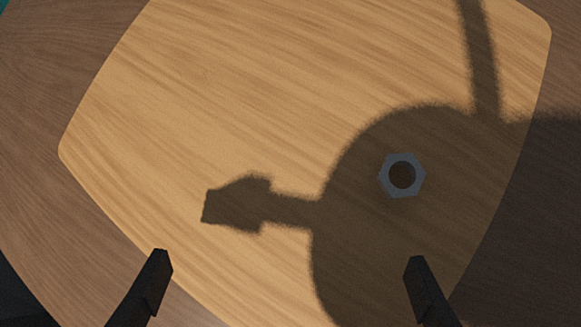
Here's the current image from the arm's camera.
Q1. depth from camera for the nut near (413, 170)
Tell me briefly.
A1. Somewhere near 128 millimetres.

Q2. Work out which of the spot at (10, 4) and the spot at (372, 191) is closer to the camera. Tell me briefly.
A2. Looks like the spot at (372, 191).

Q3. How far does the spot at (550, 158) lie from the point of view of this shot? Tell me briefly.
A3. Approximately 120 millimetres.

Q4. Is it the case that the spot at (28, 322) is closer to the camera than the spot at (493, 11)? (Y/N)
A4. N

Q5. what depth is the spot at (422, 251) at
Tell me briefly.
A5. The depth is 127 millimetres.

Q6. distance from camera to the spot at (519, 173)? Tell me briefly.
A6. Roughly 123 millimetres.

Q7. distance the spot at (550, 158) and the nut near (413, 170)
Tell me briefly.
A7. The distance is about 85 millimetres.

